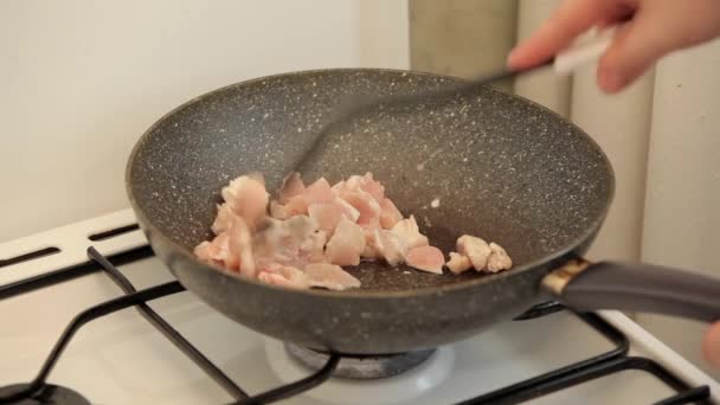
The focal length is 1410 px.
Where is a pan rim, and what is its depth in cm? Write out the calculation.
Pixel: (359, 291)
Endpoints: (128, 181), (604, 217)
Size in the image = √((604 − 128)² + (217 − 181)²) = 477 px
Physical size ≈ 25.9 cm
Depth = focal length × physical size / size in the image = 1410 × 25.9 / 477 = 76.6 cm
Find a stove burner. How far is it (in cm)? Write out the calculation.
Pixel: (360, 362)
Endpoints: (290, 355), (426, 359)
Size in the image = √((426 − 290)² + (359 − 355)²) = 136 px
Physical size ≈ 8.1 cm
Depth = focal length × physical size / size in the image = 1410 × 8.1 / 136 = 84.0 cm
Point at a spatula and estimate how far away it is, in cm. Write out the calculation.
Pixel: (464, 87)
Endpoints: (294, 165), (611, 39)
Size in the image = √((611 − 294)² + (165 − 39)²) = 341 px
Physical size ≈ 19.5 cm
Depth = focal length × physical size / size in the image = 1410 × 19.5 / 341 = 80.6 cm
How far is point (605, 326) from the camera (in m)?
0.87
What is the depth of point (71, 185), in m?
1.00
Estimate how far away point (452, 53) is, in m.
1.19
